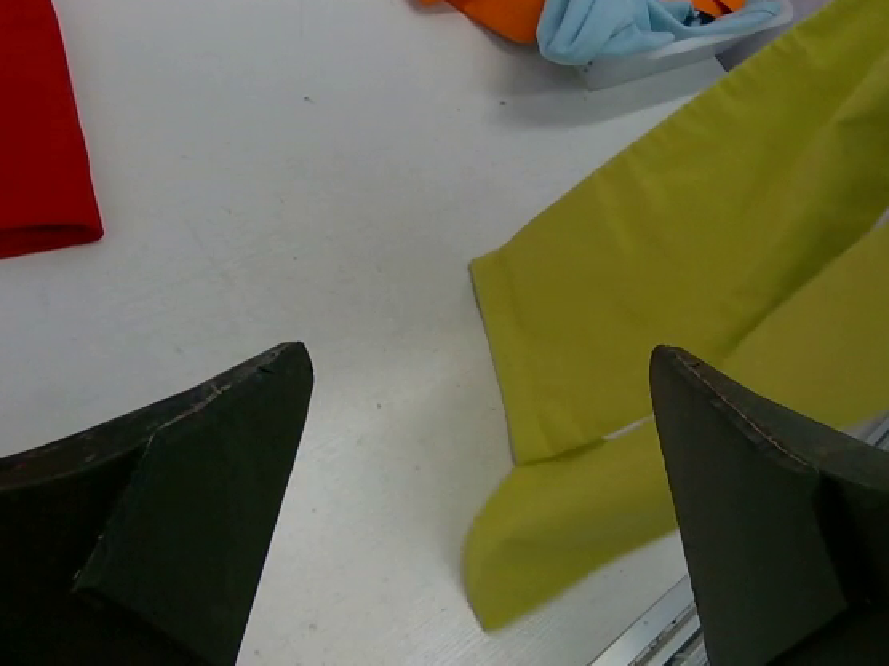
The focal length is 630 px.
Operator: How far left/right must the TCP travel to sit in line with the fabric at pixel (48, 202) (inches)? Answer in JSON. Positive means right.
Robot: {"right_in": -12.0}
